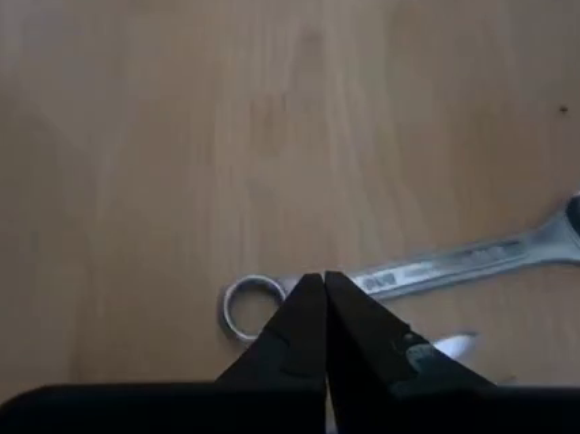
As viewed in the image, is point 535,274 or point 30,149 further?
point 30,149

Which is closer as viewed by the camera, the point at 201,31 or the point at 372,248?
the point at 372,248

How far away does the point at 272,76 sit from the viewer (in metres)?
0.175

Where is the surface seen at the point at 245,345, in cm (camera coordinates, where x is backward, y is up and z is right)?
(-13.9, -4.1, -1.4)

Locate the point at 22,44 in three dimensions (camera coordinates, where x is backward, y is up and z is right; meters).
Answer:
(-0.186, 0.075, -0.115)

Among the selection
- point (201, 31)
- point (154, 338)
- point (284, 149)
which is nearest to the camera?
point (154, 338)

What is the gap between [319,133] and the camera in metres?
0.165

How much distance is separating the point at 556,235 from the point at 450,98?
6.3 centimetres

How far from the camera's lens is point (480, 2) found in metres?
0.185

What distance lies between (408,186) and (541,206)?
46 millimetres

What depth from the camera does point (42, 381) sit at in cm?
13.7

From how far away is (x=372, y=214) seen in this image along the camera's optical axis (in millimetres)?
153

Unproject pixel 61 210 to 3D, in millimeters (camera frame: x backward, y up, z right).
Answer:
(-157, 2, -83)

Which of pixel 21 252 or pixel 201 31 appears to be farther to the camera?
pixel 201 31

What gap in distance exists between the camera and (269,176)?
0.160m

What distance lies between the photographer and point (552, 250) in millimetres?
146

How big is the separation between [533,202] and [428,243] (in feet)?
0.132

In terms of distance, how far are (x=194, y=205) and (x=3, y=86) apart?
10.0 cm

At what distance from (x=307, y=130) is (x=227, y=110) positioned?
0.106 feet

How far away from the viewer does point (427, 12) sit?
0.184m

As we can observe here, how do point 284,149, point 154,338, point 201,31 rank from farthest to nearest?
1. point 201,31
2. point 284,149
3. point 154,338

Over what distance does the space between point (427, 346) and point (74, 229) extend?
0.131 meters

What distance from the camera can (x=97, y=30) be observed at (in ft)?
0.613
